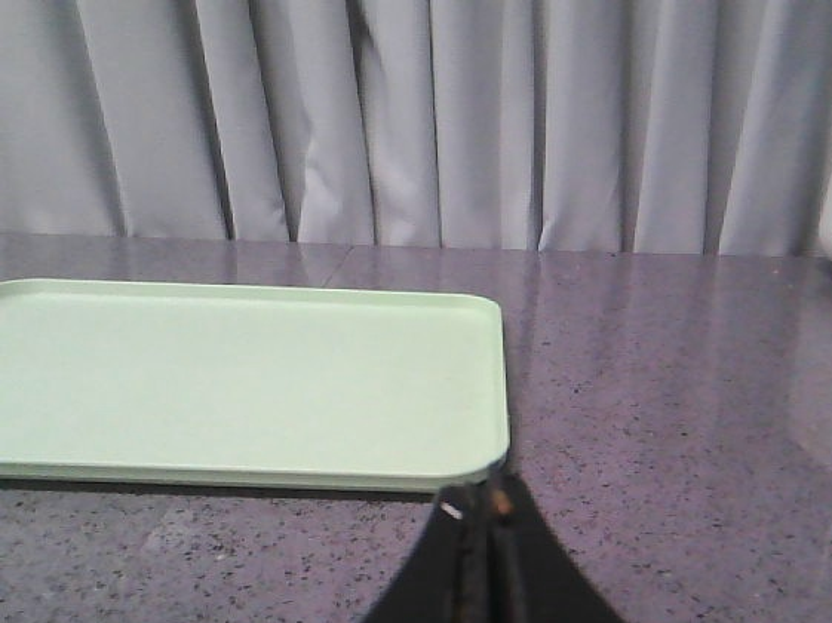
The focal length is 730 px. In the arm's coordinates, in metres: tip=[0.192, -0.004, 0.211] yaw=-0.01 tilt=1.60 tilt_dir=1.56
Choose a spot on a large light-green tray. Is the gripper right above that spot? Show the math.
Large light-green tray: at (245, 378)
Where the gripper would land: below the image
Gap right in the image ≈ -0.135 m
Gap up in the image ≈ 0.290 m
Image right, in the arm's axes = (cos(yaw), sin(yaw)) = (cos(-0.01), sin(-0.01)) = (1.000, -0.010)
Image up, in the arm's axes = (-sin(yaw), cos(yaw)) = (0.010, 1.000)
Move = gap right * image right + gap up * image up = -0.135 * (1.000, -0.010) + 0.290 * (0.010, 1.000) = (-0.132, 0.291) m
Goal = tip + move = (0.192, -0.004) + (-0.132, 0.291) = (0.060, 0.287) m
Length of the move = sqrt((-0.132)^2 + 0.291^2) = 0.320 m
Lined up (within 0.02 m)? 0.320 >= 0.02, so no
